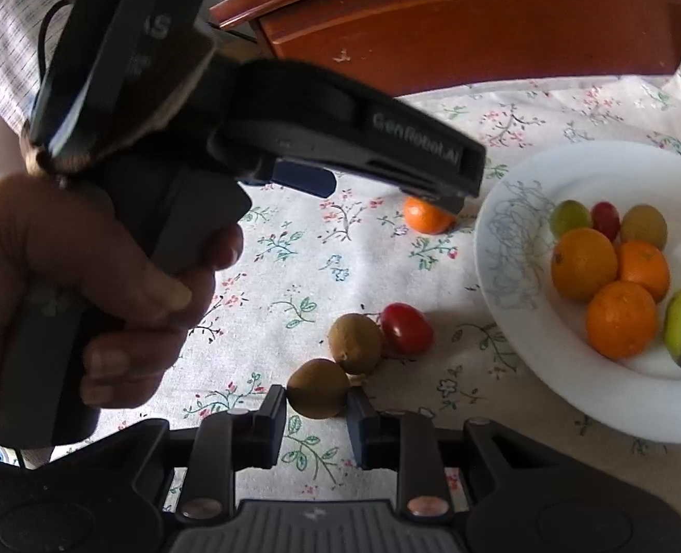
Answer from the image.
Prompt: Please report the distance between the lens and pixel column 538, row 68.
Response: about 28.3 centimetres

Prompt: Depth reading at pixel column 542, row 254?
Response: about 18.5 centimetres

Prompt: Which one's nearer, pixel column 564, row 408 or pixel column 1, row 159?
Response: pixel column 564, row 408

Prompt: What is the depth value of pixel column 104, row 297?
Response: about 9.3 centimetres

